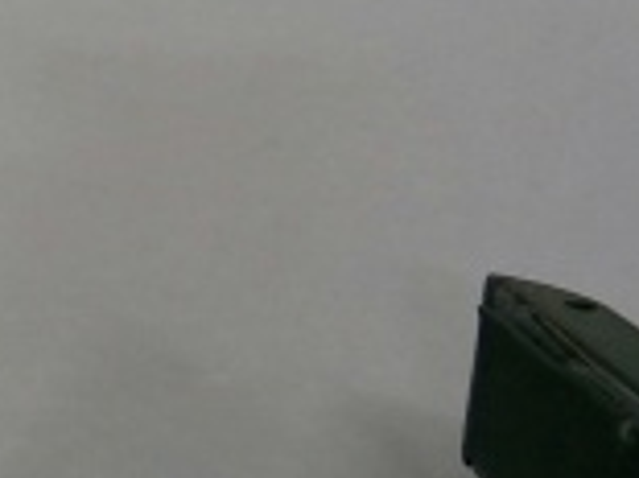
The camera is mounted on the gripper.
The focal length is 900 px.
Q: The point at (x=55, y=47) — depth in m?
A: 0.151m
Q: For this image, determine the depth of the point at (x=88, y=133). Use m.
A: 0.143m
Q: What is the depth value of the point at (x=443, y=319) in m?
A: 0.133m
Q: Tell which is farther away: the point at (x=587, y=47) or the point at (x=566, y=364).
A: the point at (x=587, y=47)
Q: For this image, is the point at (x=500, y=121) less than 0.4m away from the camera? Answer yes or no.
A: yes
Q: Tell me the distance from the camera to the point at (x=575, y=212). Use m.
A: 0.145m
